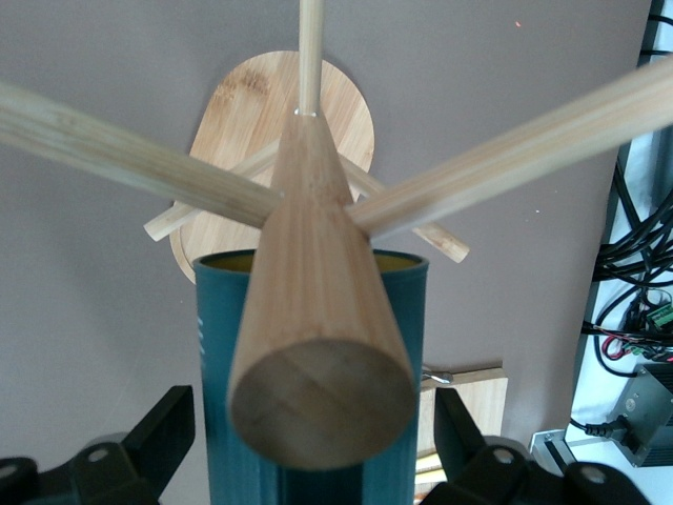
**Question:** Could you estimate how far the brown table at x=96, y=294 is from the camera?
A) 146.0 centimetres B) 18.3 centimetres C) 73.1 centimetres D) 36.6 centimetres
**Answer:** D

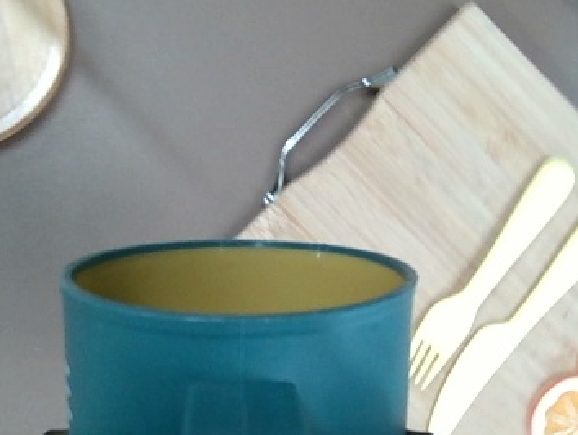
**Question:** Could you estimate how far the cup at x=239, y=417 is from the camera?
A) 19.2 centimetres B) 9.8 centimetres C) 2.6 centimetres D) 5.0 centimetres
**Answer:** B

